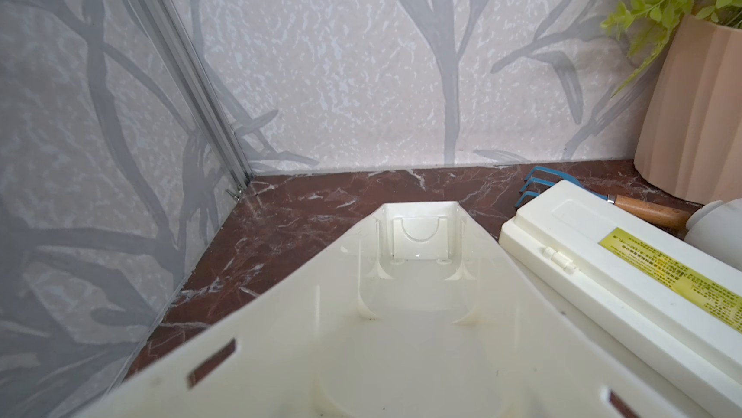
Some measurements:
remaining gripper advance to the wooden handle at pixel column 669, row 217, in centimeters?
26.9 centimeters in the pointing direction.

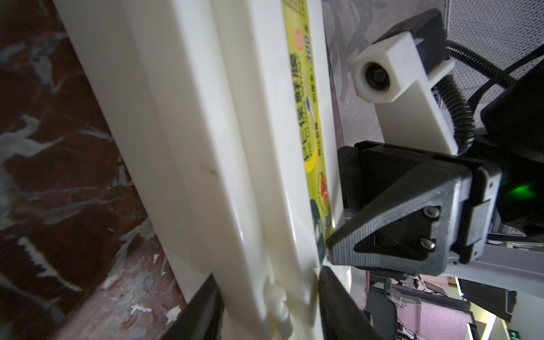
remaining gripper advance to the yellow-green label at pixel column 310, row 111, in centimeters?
2.7 centimeters in the pointing direction.

